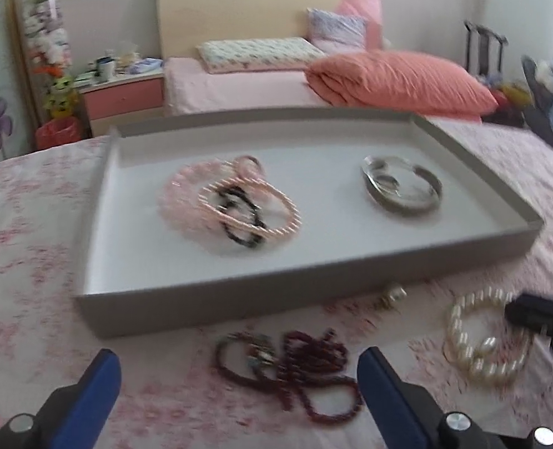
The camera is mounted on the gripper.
I'm wondering how far the surface at <385, 15> is from the surface at <498, 64>.

0.98 m

Measure the surface at <182, 70> to the surface at <230, 424>, straight line.

1.82 m

The surface at <182, 70> or the surface at <385, 15>: which one is farther away from the camera?

the surface at <385, 15>

Find the depth of the surface at <102, 88>.

1.55 m

